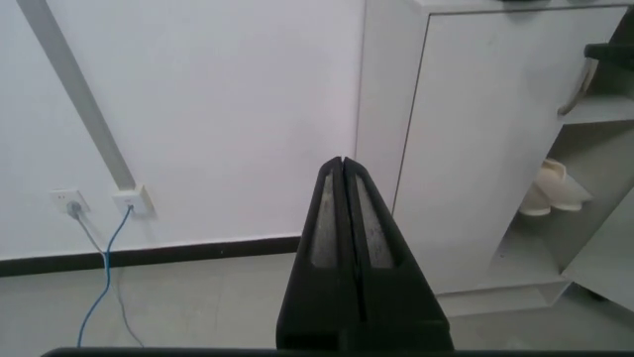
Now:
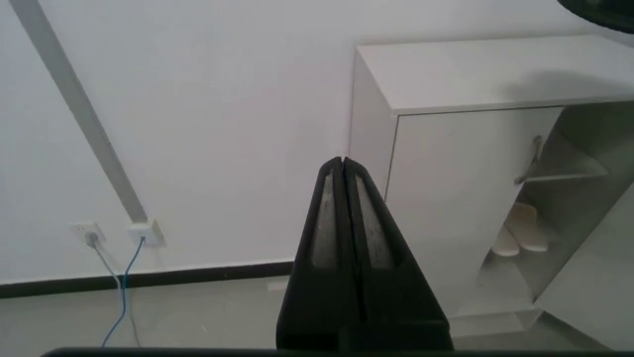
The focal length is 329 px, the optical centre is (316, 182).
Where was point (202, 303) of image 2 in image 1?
[197, 283]
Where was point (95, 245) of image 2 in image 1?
[78, 216]
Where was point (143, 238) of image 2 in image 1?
[130, 207]
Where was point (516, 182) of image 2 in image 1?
[560, 114]
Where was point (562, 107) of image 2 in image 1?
[625, 7]
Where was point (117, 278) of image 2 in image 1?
[103, 254]
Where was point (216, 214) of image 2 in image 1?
[211, 180]
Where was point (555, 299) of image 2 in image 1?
[588, 269]
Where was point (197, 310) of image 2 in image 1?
[192, 290]
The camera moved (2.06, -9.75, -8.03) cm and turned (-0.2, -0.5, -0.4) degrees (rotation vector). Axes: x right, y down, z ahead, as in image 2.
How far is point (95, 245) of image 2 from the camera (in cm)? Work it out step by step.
Same point in image 1: (78, 216)
Lens distortion: small
Corrected for the turn = (78, 216) rotated by (0.2, 0.5, 0.4) degrees = (82, 213)
Shift in y = 213 − 245 = -32 px
Pixels from centre = 213 − 182 = 31 px
Depth = (focal length × move down − pixels from centre × move ahead) / shift = (329 × (-9.75) − 31 × (-8.03)) / (-32) = (-3207.75 − (-248.93)) / (-32) = -2958.82 / (-32) = 92.5 cm
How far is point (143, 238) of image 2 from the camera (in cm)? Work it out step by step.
Same point in image 1: (130, 207)
Lens distortion: small
Corrected for the turn = (130, 207) rotated by (0.2, 0.5, 0.4) degrees = (134, 204)
Shift in y = 204 − 238 = -34 px
Pixels from centre = 204 − 182 = 22 px
Depth = (focal length × move down − pixels from centre × move ahead) / shift = (329 × (-9.75) − 22 × (-8.03)) / (-34) = (-3207.75 − (-176.66)) / (-34) = -3031.09 / (-34) = 89.1 cm
